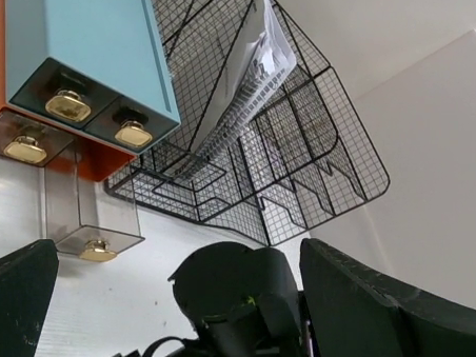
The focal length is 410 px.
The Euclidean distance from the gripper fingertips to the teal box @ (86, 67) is 26.7 centimeters.
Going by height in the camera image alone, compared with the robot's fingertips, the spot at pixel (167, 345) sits lower.
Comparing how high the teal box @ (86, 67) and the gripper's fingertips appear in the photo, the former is higher.
